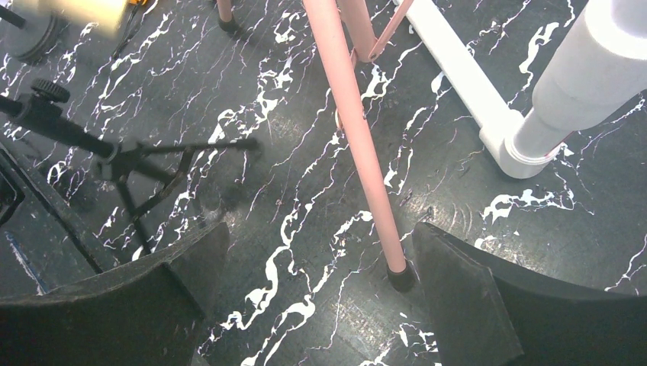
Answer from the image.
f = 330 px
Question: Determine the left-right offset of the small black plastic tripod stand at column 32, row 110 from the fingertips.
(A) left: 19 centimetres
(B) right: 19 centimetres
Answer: A

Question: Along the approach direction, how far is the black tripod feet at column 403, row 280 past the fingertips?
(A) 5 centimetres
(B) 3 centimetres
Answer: B

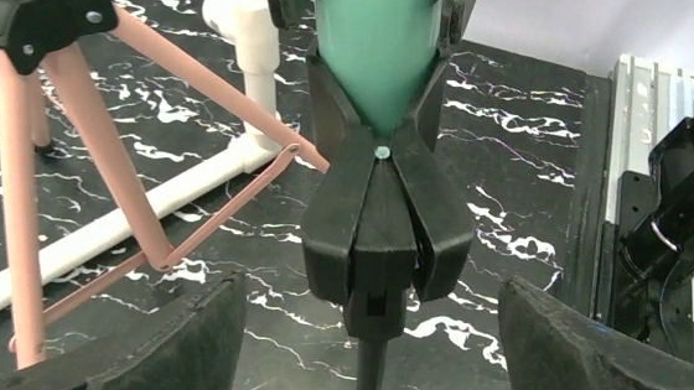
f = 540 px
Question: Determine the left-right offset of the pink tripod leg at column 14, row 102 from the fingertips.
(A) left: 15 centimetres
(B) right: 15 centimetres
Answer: A

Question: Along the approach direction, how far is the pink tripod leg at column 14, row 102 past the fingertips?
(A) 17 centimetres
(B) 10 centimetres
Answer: B

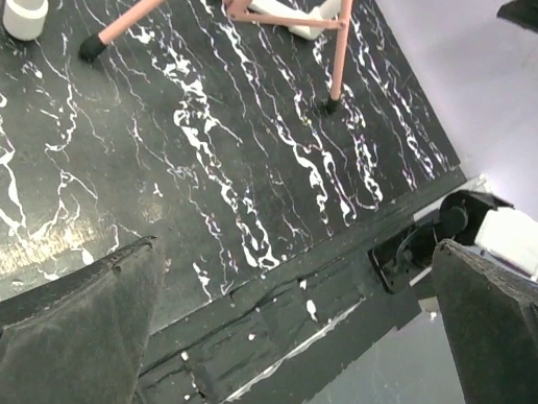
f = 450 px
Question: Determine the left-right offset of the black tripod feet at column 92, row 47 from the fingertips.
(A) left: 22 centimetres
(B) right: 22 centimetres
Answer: A

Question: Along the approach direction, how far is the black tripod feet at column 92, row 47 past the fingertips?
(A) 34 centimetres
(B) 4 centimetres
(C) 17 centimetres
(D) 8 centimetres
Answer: A

